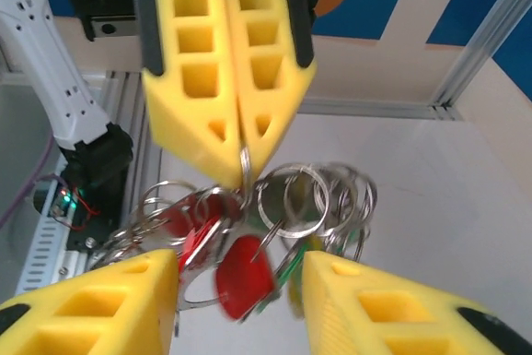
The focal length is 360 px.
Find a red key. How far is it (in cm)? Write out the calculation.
Pixel: (244, 280)
Edge pixels: (231, 246), (253, 305)
Apparent size = sqrt((253 - 231)**2 + (305 - 246)**2) = 63 px
Actual size ~ 2.0 cm
Distance from the camera = focal length * actual size / apparent size = 360 * 2.0 / 63 = 11.4 cm
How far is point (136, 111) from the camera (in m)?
0.716
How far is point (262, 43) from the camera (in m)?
0.111
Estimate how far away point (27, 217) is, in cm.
54.0
